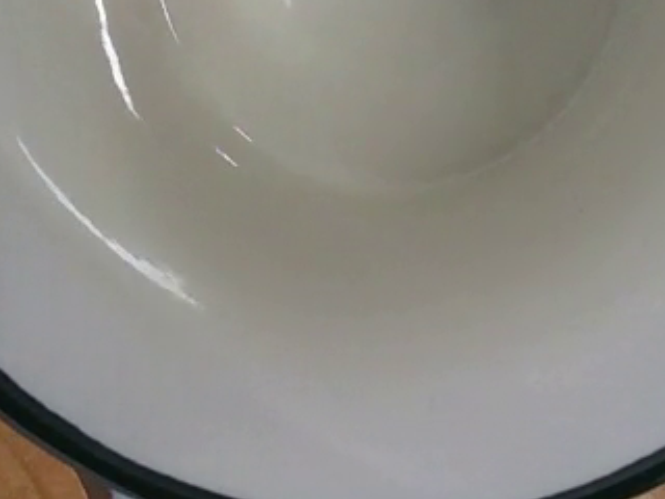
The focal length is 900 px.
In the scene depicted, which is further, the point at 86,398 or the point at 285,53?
the point at 285,53

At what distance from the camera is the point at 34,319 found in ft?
0.287

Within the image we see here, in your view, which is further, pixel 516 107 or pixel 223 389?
pixel 516 107

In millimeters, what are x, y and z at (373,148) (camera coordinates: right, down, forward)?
(6, -13, 123)

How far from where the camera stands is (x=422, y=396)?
87mm

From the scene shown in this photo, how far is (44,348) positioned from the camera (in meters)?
0.086

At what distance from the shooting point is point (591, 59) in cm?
11.7

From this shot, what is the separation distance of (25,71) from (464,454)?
0.203 ft

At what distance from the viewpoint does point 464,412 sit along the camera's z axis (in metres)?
0.085

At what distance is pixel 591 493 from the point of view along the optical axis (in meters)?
0.077

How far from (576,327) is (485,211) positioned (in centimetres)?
2.7

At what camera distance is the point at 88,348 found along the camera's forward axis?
8.8 cm

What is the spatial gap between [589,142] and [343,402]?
46 millimetres

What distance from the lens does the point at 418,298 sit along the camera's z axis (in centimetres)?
9.8

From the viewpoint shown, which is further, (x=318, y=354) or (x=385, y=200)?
(x=385, y=200)

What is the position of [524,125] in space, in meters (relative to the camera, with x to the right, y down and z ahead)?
(0.026, -0.016, 0.120)

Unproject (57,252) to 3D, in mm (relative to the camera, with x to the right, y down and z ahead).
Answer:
(-27, 1, 92)

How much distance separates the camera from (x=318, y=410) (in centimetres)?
8.7

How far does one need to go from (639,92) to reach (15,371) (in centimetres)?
7.4

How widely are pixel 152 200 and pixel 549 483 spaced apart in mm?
54
